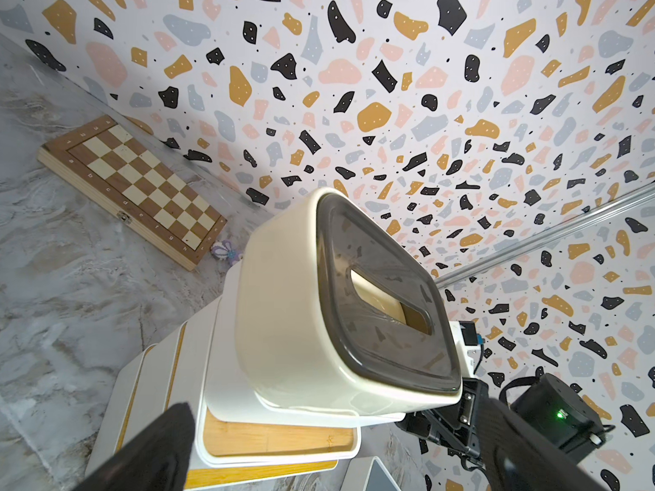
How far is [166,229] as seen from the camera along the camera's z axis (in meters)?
0.471

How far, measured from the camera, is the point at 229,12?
17.34 inches

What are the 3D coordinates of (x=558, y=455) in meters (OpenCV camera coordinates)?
(0.055, 0.047, 0.064)

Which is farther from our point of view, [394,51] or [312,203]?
[394,51]

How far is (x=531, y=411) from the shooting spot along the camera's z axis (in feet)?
0.997

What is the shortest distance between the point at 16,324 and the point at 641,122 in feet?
3.543

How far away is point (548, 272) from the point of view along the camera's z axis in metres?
0.799

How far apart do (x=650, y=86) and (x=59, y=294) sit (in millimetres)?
1016

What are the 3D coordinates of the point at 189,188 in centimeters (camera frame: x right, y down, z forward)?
(-25.2, -9.7, 53.6)

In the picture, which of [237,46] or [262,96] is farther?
[262,96]

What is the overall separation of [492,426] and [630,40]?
0.712 metres

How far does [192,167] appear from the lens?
616mm

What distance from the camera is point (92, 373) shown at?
1.165ft

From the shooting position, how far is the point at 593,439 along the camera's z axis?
27.6 cm

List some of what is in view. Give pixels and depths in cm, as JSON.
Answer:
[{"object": "chessboard", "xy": [132, 186], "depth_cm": 45.9}]

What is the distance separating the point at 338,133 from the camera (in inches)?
23.29

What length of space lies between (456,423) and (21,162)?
60.7 centimetres

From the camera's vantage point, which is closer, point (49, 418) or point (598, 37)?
point (49, 418)
